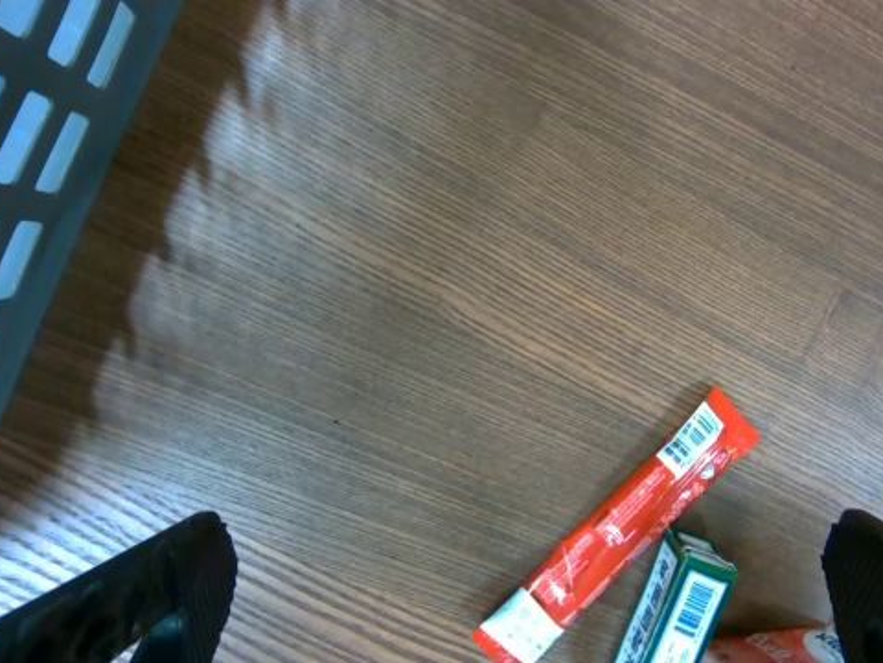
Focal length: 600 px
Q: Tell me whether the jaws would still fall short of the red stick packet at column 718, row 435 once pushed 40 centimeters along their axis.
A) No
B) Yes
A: A) No
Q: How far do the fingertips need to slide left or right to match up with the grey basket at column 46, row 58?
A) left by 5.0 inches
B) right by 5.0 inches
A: A) left by 5.0 inches
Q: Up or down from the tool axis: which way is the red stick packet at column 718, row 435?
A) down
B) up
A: A) down
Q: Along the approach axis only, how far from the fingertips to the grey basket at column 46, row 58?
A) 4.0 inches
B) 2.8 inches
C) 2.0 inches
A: A) 4.0 inches
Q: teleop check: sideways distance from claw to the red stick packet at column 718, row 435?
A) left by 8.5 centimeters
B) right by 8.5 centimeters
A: B) right by 8.5 centimeters
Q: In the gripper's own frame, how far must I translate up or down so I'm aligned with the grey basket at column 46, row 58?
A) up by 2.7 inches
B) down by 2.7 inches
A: A) up by 2.7 inches
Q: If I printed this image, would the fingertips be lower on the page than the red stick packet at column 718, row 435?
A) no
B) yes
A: B) yes
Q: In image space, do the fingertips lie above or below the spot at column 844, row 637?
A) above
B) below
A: A) above
